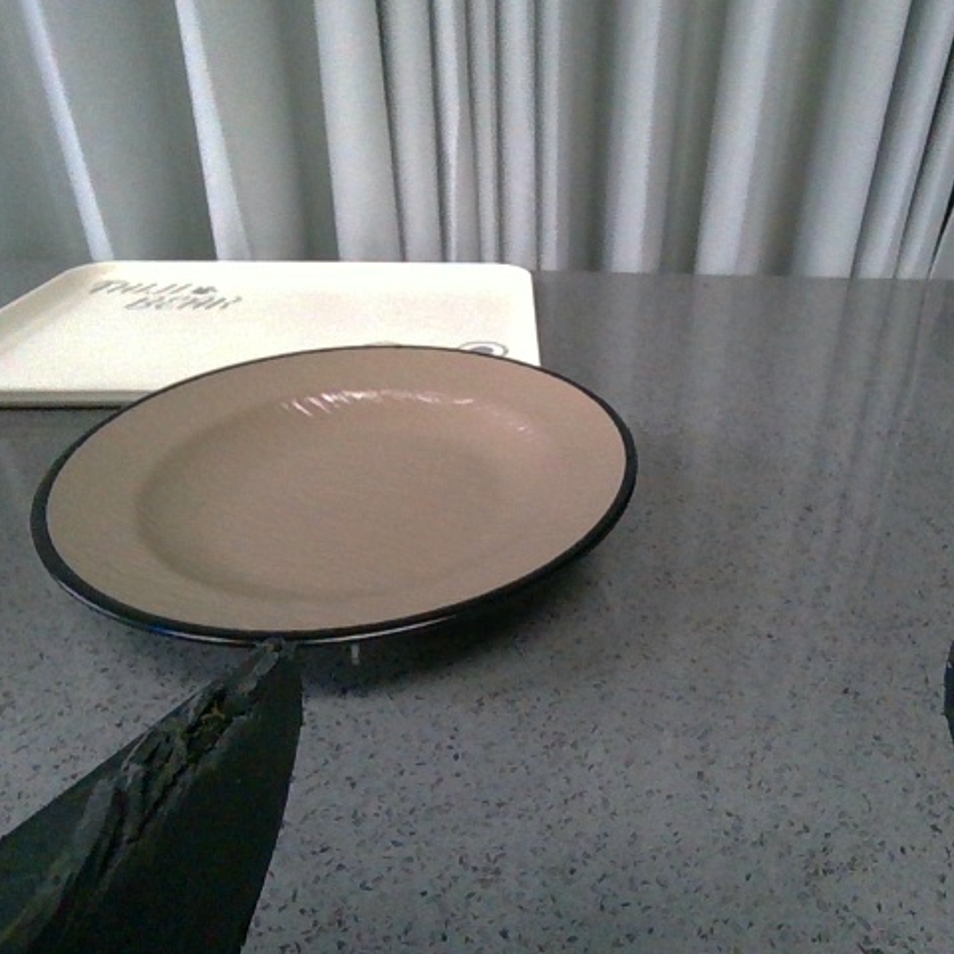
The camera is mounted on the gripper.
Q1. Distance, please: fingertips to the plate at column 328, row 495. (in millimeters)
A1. The gap is 261 mm.

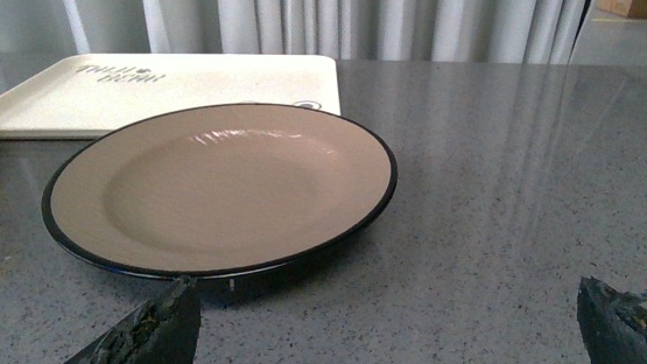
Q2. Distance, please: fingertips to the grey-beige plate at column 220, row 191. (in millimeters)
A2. The gap is 260 mm.

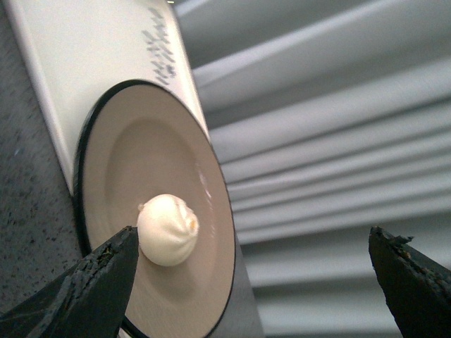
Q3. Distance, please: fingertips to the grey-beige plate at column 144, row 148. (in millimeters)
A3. The gap is 174 mm.

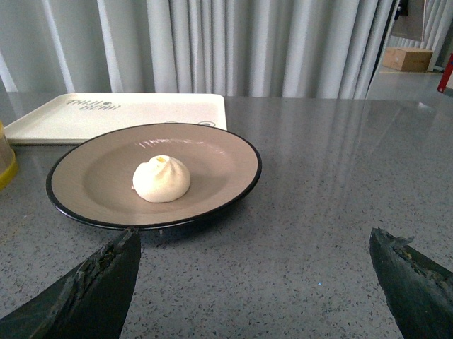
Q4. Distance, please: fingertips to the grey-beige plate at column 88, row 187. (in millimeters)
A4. The gap is 241 mm.

